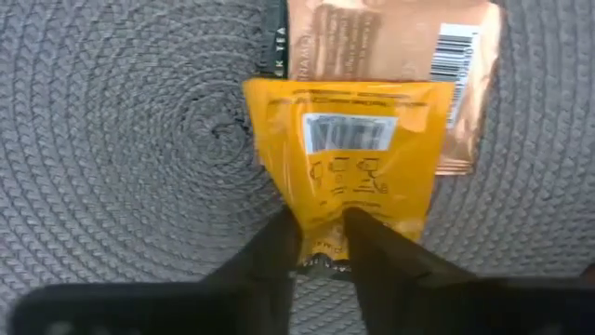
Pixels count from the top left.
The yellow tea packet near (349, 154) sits 87 millimeters from the camera.
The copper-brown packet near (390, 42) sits 85 millimeters from the camera.
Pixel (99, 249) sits 107 millimeters from the camera.
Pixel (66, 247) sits 106 millimeters from the camera.
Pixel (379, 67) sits 86 millimeters from the camera.
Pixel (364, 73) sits 85 millimeters from the camera.
